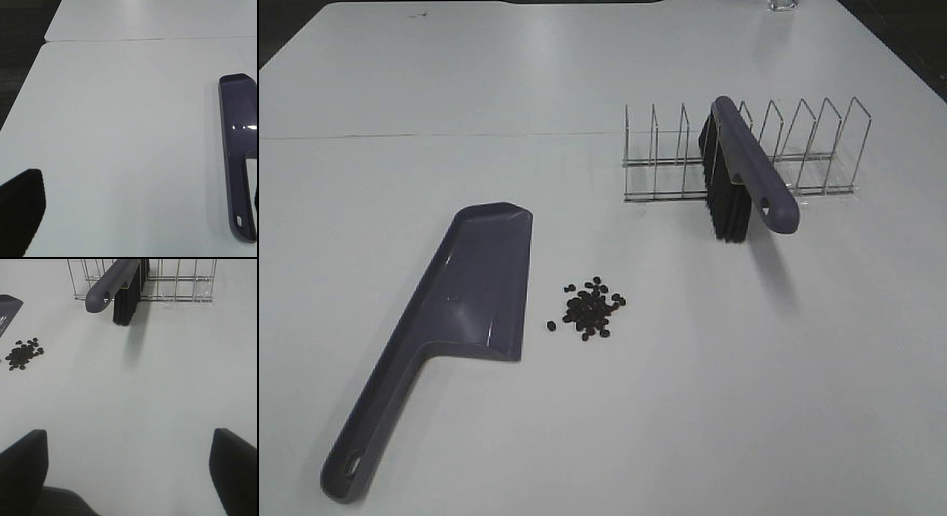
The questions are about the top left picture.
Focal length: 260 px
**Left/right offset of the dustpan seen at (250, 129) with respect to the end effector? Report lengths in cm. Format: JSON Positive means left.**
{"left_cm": -17.6}

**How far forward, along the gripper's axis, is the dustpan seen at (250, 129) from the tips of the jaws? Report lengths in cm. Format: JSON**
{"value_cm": 31.3}

